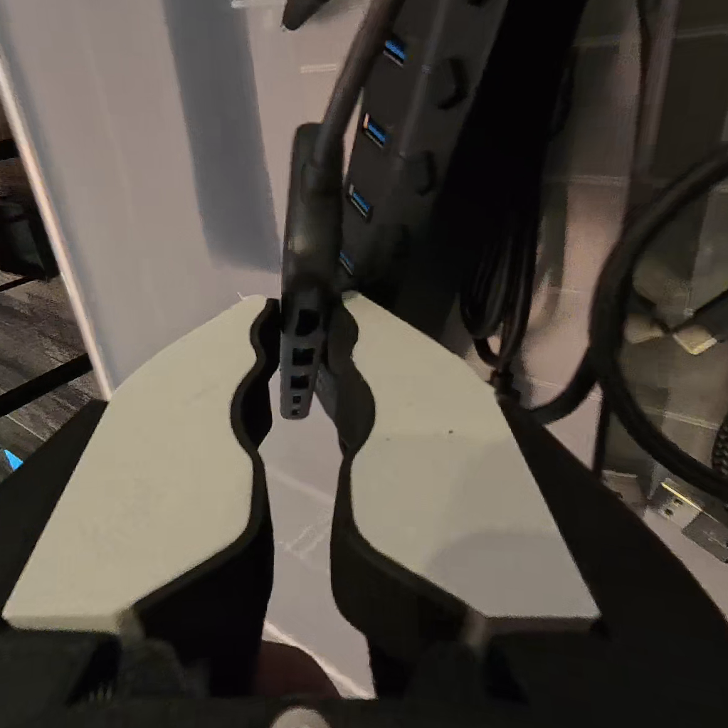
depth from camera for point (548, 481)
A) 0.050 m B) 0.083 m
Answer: B)
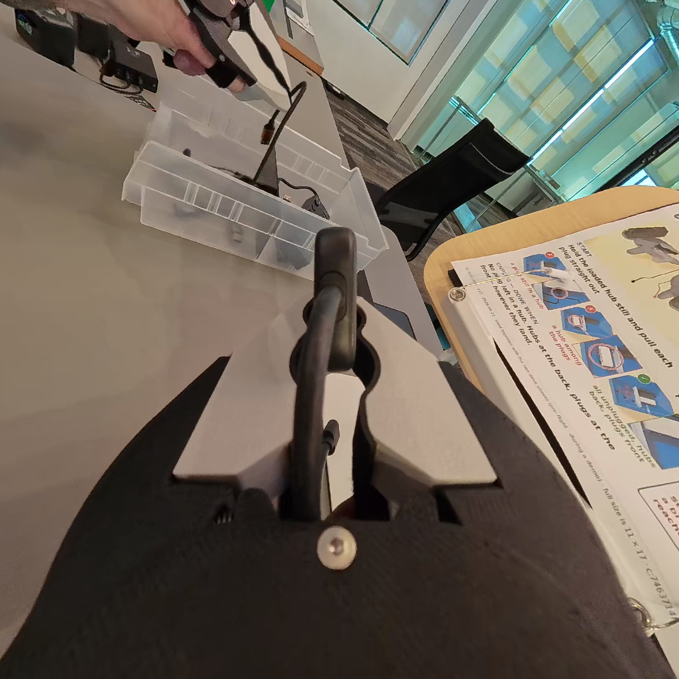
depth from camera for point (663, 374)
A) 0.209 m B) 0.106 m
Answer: A)
